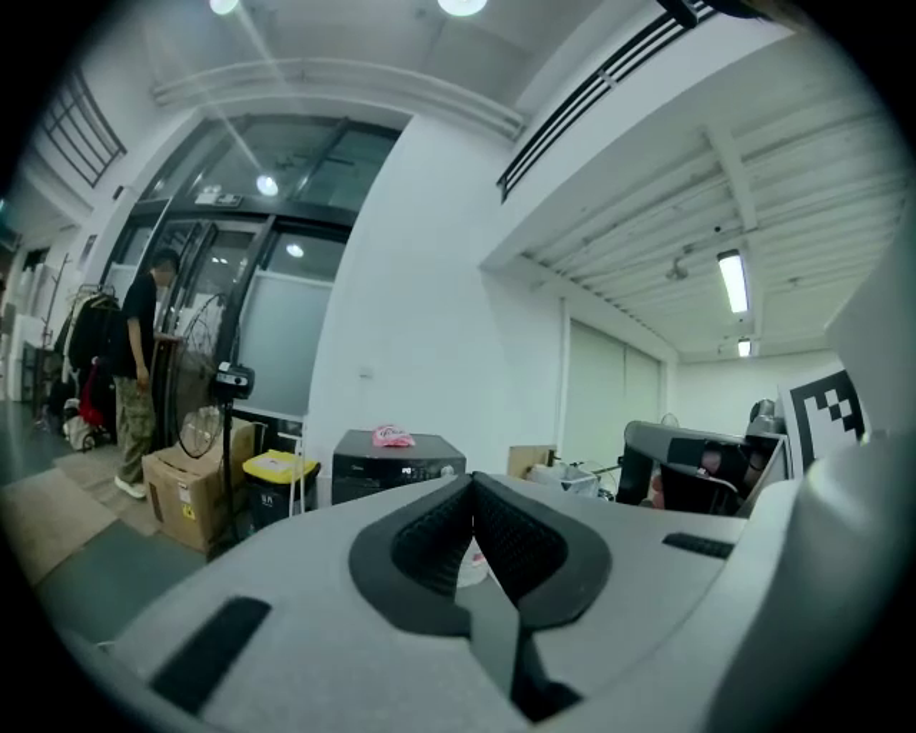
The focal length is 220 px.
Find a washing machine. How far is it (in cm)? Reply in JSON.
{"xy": [398, 464], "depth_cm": 84.1}
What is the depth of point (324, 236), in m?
1.716
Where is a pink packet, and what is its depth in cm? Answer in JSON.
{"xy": [391, 437], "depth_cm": 106.1}
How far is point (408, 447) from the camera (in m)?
1.043
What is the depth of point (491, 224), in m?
1.816
